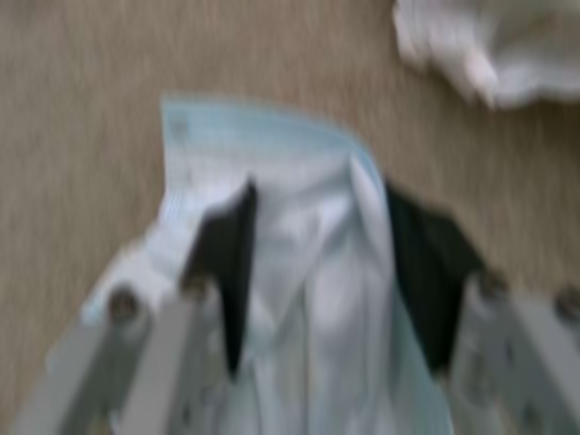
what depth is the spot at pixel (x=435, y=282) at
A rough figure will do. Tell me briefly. 90 mm.
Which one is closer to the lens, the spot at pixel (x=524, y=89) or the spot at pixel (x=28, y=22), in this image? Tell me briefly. The spot at pixel (x=524, y=89), by the look of it.
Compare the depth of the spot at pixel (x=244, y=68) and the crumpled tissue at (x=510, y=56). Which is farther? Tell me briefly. The spot at pixel (x=244, y=68) is farther.
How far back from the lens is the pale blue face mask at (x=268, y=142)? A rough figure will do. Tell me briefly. 131 mm, roughly.
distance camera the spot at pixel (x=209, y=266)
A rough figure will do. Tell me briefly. I'd estimate 90 mm.
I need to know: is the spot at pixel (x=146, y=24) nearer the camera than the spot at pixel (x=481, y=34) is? No.
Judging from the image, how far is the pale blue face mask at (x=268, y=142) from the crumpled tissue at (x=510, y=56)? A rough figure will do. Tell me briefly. Looks like 84 mm.
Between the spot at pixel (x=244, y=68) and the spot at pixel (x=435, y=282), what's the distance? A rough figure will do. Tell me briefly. It comes to 102 mm.
